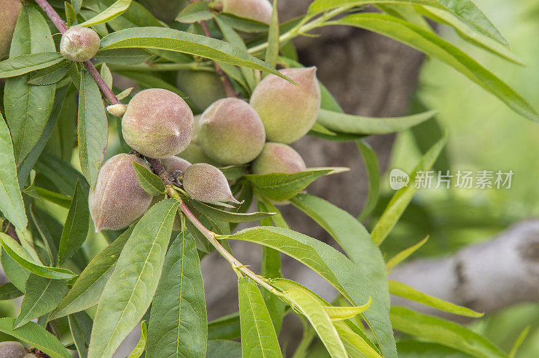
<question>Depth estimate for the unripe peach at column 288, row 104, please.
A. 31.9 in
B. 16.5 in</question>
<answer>B.</answer>
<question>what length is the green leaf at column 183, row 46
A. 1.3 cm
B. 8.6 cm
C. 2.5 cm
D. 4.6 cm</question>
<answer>B.</answer>
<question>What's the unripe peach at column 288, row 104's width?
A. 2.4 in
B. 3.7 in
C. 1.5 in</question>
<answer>C.</answer>
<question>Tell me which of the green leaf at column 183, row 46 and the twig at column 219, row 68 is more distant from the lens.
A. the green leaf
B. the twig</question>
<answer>B.</answer>
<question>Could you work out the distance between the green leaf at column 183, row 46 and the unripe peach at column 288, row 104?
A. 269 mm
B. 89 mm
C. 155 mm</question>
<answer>B.</answer>
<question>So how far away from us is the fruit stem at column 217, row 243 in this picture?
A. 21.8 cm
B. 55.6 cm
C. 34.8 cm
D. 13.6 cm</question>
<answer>C.</answer>
